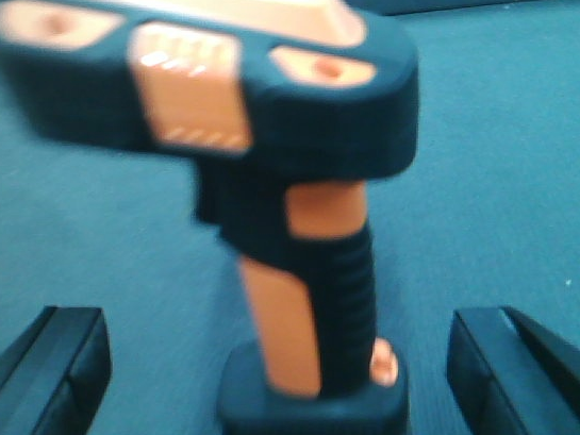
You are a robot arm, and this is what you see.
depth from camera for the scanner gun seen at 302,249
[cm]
16.5 centimetres
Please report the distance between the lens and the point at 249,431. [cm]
21.8 centimetres
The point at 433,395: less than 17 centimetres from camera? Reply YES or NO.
NO
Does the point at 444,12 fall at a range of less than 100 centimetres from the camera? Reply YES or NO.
YES
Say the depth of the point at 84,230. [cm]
36.4 centimetres
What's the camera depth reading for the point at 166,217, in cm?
36.6 centimetres
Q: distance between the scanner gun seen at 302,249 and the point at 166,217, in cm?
22.0 centimetres
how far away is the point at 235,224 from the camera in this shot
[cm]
16.4 centimetres
